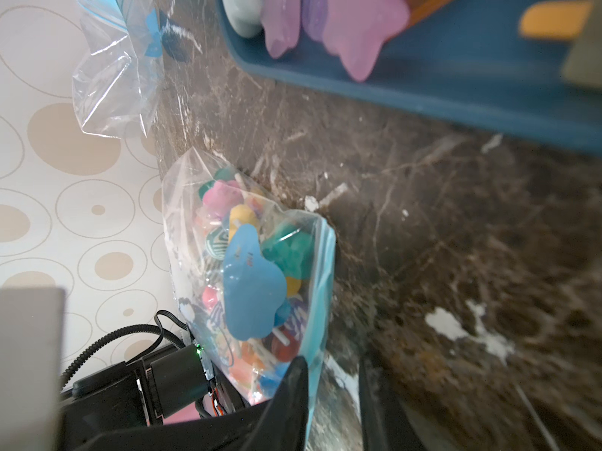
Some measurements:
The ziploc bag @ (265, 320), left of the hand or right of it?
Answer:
left
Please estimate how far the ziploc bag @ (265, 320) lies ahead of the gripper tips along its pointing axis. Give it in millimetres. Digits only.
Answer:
20
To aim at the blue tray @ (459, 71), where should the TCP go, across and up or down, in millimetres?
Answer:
24 to the right, then 91 up
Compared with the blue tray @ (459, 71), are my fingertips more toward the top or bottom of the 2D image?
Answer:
bottom
